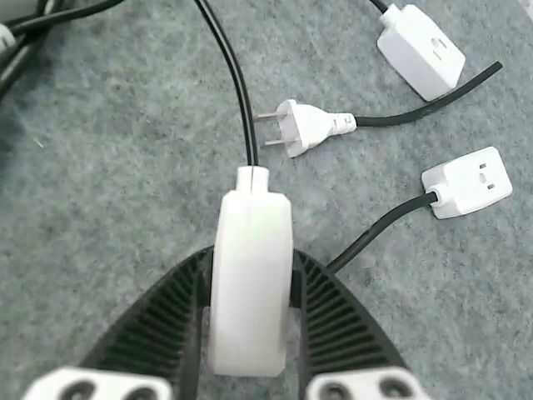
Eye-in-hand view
How wide does the white socket block measure (cm)? Something like 2.4 cm.
The white socket block — real length (cm)? Roughly 6.5 cm at its longest.
Depth of the loose plug from the viewer (cm)? The camera is 16.3 cm from the loose plug.
At what distance from the camera does the white socket block appear (cm)? The white socket block sits about 12.0 cm away.
